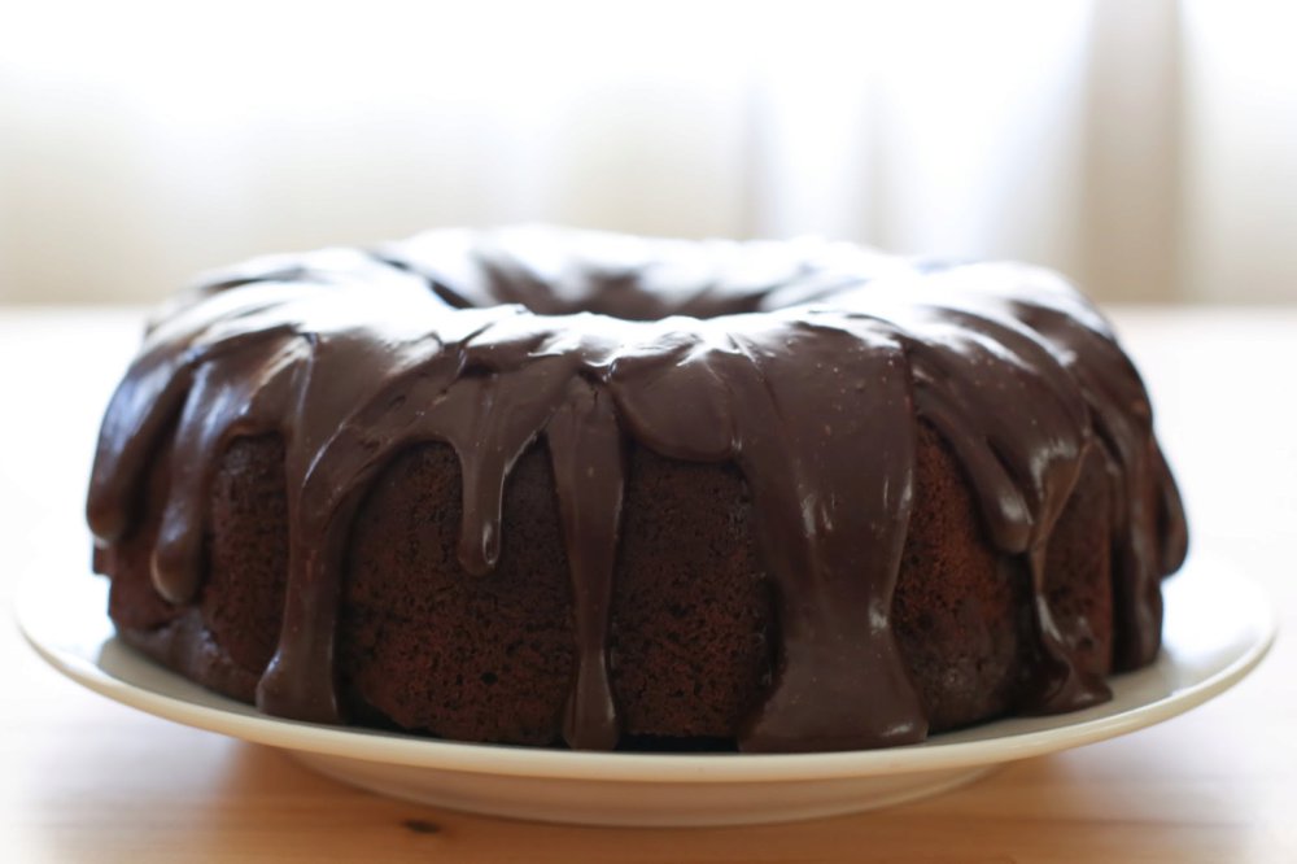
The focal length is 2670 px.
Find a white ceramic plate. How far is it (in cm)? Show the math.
Pixel: (663, 786)
Endpoints: (36, 650), (1271, 641)
Size in the image = sqrt((1271 - 36)^2 + (650 - 641)^2) = 1235 px
Actual size: about 27.8 cm
Depth = focal length * actual size / size in the image = 2670 * 27.8 / 1235 = 60.1 cm
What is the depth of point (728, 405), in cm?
60.4
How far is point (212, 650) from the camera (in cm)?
64.4
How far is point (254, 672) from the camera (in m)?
0.636
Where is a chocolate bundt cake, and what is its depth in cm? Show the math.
Pixel: (633, 493)
Endpoints: (96, 478), (1178, 509)
Size in the image = sqrt((1178 - 96)^2 + (509 - 478)^2) = 1082 px
Actual size: about 25.2 cm
Depth = focal length * actual size / size in the image = 2670 * 25.2 / 1082 = 62.2 cm
